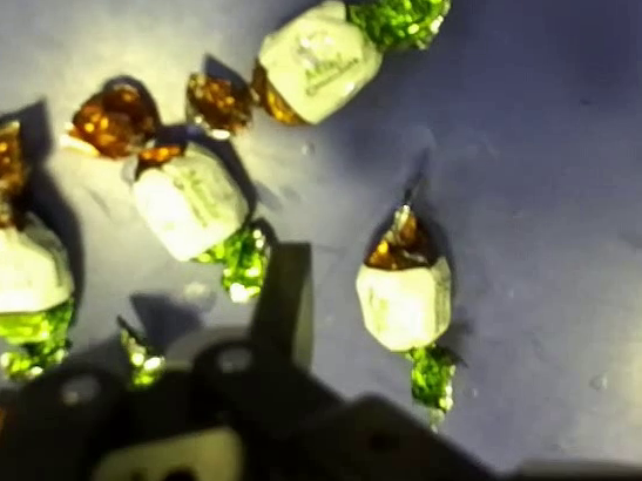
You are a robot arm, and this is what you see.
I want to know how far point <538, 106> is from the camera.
Approx. 7.6 in
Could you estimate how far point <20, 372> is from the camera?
Approx. 8.4 in
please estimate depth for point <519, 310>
Approx. 8.4 in
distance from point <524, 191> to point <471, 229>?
Approx. 0.6 in
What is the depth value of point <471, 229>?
Approx. 8.1 in
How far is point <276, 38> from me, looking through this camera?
Approx. 7.0 in
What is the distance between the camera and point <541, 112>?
Approx. 7.6 in
